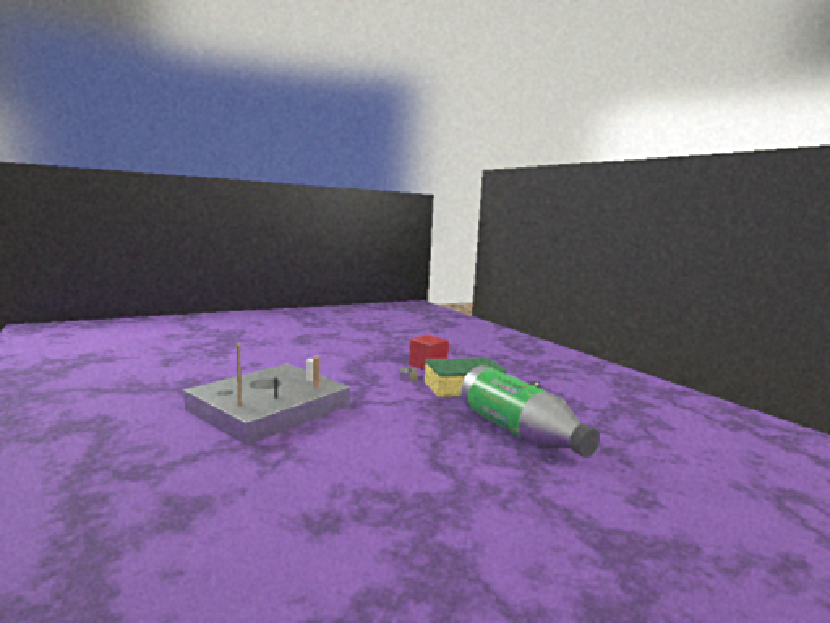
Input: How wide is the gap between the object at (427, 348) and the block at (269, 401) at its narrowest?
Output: 17.8 cm.
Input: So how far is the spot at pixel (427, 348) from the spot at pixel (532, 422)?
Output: 27.5 cm.
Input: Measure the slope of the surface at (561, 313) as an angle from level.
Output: 90 degrees.
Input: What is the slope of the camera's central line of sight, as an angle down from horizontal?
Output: 12 degrees.
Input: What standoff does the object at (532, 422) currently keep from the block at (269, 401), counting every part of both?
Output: 13.8 cm.
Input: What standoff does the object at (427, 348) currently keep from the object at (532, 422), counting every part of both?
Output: 14.6 cm.
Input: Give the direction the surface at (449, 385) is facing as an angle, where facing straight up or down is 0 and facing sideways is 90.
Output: 89 degrees.
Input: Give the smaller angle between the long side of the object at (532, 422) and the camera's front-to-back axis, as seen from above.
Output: 33 degrees.
